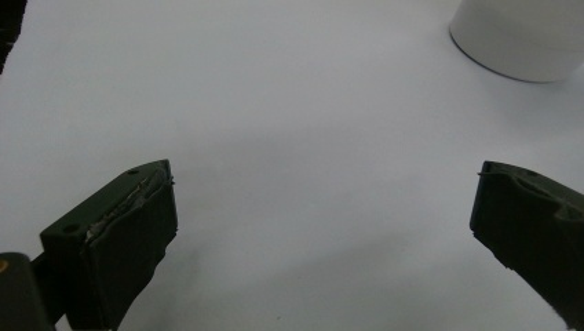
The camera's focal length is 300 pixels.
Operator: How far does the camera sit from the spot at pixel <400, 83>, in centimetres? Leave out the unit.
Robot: 18.0
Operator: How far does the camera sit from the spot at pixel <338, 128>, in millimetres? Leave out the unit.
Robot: 153
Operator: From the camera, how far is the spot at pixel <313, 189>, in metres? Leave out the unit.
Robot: 0.130
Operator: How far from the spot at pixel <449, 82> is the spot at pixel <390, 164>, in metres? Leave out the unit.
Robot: 0.085
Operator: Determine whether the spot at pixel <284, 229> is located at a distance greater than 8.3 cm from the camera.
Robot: Yes.
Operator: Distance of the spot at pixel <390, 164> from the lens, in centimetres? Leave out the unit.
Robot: 14.2
